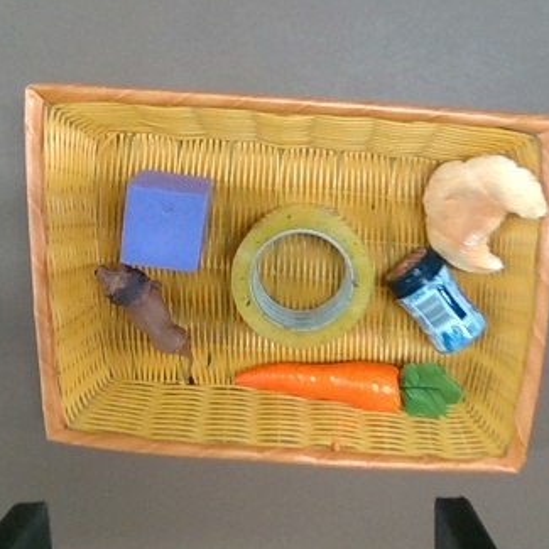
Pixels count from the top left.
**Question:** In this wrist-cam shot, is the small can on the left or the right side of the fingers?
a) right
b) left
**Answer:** a)

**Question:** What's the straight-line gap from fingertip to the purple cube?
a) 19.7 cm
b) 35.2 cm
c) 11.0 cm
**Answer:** b)

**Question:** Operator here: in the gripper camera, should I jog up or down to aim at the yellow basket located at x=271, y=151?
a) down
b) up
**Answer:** b)

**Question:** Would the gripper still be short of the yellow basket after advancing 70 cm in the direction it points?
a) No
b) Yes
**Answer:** a)

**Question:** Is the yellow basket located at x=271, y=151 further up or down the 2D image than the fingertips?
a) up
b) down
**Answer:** a)

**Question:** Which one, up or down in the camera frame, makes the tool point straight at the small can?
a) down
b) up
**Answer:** b)

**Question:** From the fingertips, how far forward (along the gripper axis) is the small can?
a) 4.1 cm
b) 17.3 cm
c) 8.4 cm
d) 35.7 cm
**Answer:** d)

